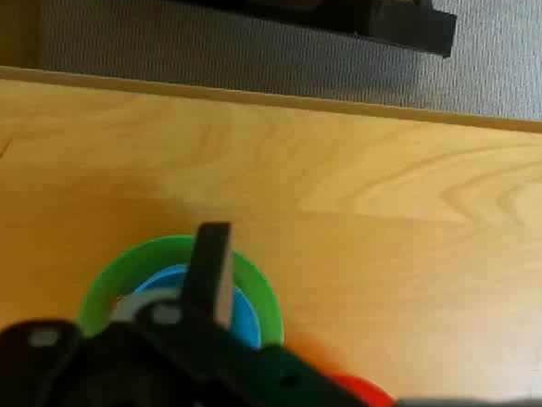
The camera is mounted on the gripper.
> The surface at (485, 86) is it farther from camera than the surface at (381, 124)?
Yes.
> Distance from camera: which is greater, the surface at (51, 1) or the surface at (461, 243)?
The surface at (51, 1).
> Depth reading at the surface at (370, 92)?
123.1 centimetres.
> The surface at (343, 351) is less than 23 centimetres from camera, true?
No.
